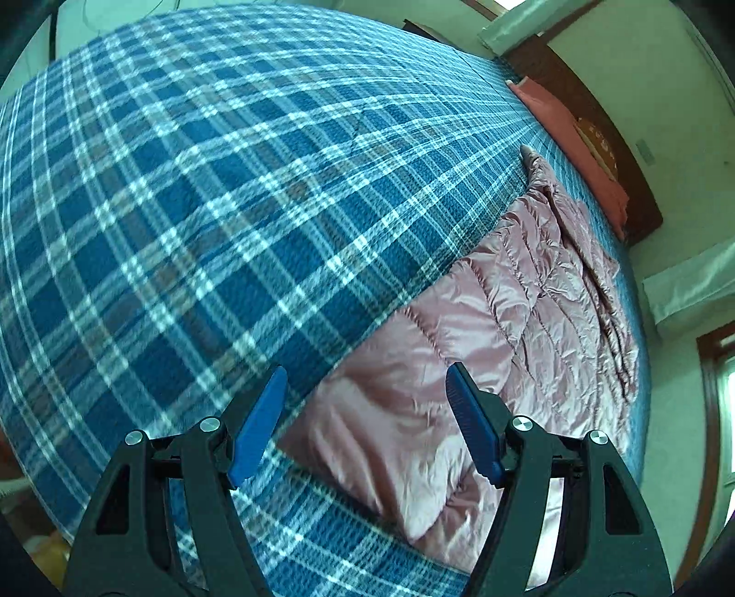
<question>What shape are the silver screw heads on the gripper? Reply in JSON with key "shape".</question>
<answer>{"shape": "round"}</answer>
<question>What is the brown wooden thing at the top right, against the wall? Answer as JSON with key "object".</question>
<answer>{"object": "headboard"}</answer>
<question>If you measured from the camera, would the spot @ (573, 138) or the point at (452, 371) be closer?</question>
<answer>the point at (452, 371)</answer>
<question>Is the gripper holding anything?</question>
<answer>No, the gripper is empty.</answer>
